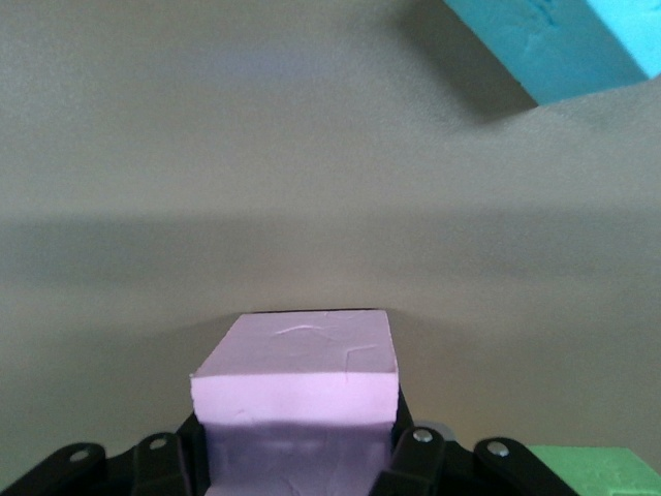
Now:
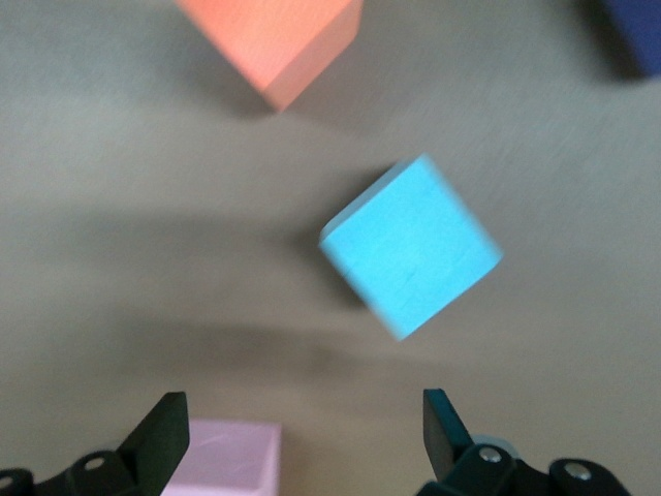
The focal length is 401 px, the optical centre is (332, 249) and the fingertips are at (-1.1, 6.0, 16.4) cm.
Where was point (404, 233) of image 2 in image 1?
out of view
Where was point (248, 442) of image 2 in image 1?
[350, 327]
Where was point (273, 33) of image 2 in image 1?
out of view
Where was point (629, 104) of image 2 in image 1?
out of view
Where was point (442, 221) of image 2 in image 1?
out of view
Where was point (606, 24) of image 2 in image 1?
out of view
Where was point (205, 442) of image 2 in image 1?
[284, 331]
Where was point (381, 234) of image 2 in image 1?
out of view
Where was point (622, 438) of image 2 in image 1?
out of view
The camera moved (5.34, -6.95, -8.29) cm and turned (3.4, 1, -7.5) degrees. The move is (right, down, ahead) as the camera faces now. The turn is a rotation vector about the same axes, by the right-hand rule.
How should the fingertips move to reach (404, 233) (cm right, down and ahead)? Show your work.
Match in image 1: out of view, so can't triangulate
Depth ≈ 18.3 cm
Right of the camera = (x - centre x) × depth / focal length = (404 - 332) × 18.3 / 401 = 3.3 cm
Down from the camera = (y - centre y) × depth / focal length = (233 - 249) × 18.3 / 401 = -0.7 cm
Offset = (right, down, depth) - fingertips = (3.3, -0.7, 18.3) - (-1.1, 6.0, 16.4) = (4.4, -6.7, 1.9) cm
If I closed now, would that point be between the fingertips? no
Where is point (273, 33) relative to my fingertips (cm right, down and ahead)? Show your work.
Match in image 1: out of view, so can't triangulate
Depth ≈ 16.4 cm
Right of the camera = (x - centre x) × depth / focal length = (273 - 332) × 16.4 / 401 = -2.4 cm
Down from the camera = (y - centre y) × depth / focal length = (33 - 249) × 16.4 / 401 = -8.8 cm
Offset = (right, down, depth) - fingertips = (-2.4, -8.8, 16.4) - (-1.1, 6.0, 16.4) = (-1.3, -14.8, 0.0) cm
If I closed now, would that point be between the fingertips? no
